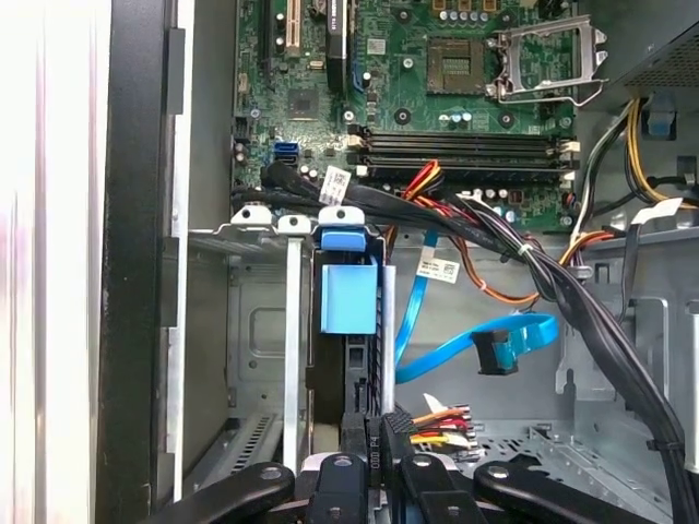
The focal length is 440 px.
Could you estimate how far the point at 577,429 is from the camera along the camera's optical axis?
0.31 meters

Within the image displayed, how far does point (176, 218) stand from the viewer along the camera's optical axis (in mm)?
155

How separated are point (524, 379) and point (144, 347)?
27.5 centimetres

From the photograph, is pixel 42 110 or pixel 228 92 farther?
pixel 42 110

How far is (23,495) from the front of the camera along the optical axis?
1.048 feet

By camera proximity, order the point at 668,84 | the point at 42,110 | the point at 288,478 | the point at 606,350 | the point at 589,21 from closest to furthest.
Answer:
the point at 288,478 < the point at 606,350 < the point at 668,84 < the point at 589,21 < the point at 42,110

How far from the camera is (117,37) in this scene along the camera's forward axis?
150 mm

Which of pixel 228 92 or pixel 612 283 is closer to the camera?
pixel 612 283

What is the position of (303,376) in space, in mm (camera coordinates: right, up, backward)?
(-17, -43, -170)

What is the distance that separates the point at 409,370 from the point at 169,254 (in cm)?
13.5

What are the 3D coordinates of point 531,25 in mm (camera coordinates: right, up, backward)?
(131, 171, -305)

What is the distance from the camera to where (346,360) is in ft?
0.56

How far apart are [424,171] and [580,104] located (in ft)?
0.46

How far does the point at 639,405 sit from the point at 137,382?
0.697 ft

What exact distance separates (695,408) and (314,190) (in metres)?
0.20

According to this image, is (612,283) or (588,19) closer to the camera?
(612,283)

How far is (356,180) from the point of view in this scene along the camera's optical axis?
30.8 cm

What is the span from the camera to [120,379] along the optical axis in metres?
0.15

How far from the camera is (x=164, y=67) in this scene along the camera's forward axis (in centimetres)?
15.2

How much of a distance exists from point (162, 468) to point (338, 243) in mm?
101

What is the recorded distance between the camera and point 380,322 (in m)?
0.18

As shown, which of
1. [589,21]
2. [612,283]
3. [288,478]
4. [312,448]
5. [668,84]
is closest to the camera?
[288,478]

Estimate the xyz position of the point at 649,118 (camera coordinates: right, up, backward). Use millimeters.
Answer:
(229, 113, -325)
